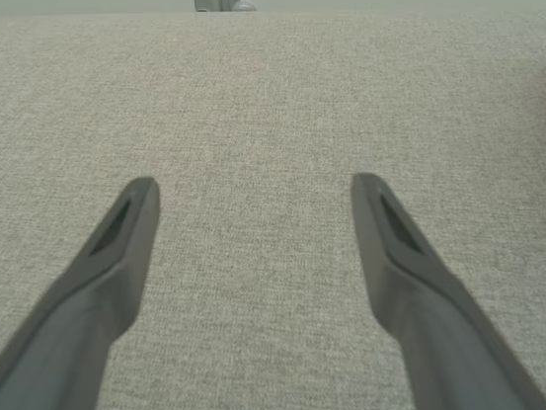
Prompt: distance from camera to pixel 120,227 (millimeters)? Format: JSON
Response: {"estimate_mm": 93}

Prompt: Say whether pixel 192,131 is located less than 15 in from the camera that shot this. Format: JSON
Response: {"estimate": true}

